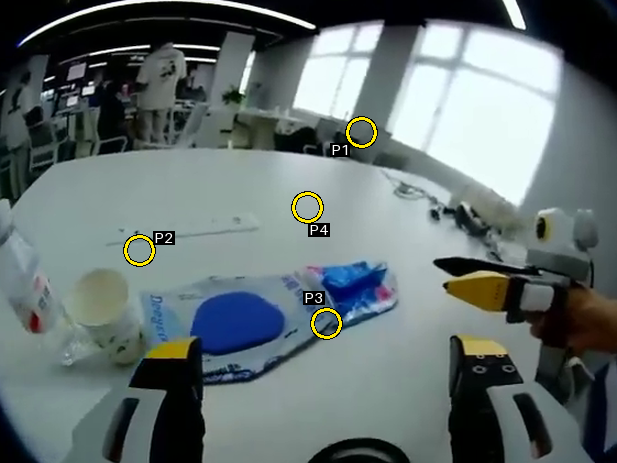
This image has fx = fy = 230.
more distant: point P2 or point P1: point P1
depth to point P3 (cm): 25.8
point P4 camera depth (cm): 57.6
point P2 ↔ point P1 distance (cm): 303.6
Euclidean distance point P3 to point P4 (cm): 36.0
